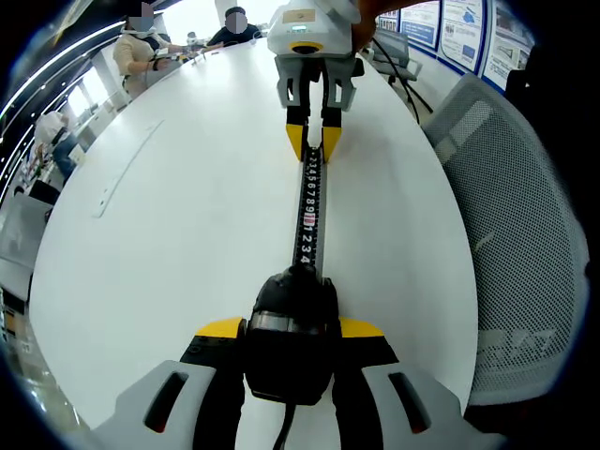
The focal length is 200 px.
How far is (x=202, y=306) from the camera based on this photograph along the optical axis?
169 mm

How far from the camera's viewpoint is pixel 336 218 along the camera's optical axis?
0.655 feet

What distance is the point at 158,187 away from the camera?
9.57 inches

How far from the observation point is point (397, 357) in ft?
0.45

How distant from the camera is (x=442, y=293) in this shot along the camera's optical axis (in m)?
0.16

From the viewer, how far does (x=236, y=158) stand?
0.25 m

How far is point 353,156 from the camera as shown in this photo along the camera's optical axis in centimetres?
23.7

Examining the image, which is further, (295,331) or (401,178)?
(401,178)

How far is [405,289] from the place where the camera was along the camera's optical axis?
6.47 inches

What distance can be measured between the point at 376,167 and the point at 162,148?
372 mm

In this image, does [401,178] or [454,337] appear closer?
[454,337]

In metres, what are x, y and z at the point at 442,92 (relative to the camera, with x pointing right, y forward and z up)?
(1.444, 1.228, 1.443)

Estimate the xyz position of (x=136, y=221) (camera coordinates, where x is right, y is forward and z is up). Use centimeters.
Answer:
(-24.3, 22.1, 1.9)

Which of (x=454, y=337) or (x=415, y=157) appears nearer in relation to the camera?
(x=454, y=337)

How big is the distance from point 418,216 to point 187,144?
0.36 m

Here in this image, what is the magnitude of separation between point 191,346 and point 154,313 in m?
0.15

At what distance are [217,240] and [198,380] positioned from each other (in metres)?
0.16
